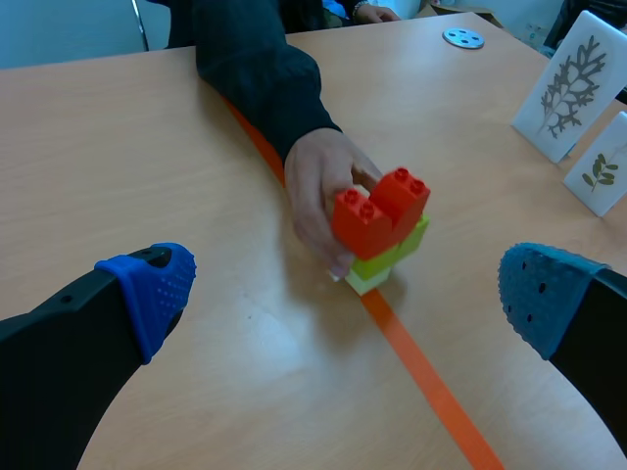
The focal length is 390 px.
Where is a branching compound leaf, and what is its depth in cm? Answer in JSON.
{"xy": [570, 82], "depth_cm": 43.8}
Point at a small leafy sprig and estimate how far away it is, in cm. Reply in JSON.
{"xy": [602, 175], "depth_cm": 40.5}
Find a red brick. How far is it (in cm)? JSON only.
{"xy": [384, 207], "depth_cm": 25.7}
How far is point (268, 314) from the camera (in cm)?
30.5
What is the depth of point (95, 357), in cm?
7.6
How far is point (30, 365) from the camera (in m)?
0.062
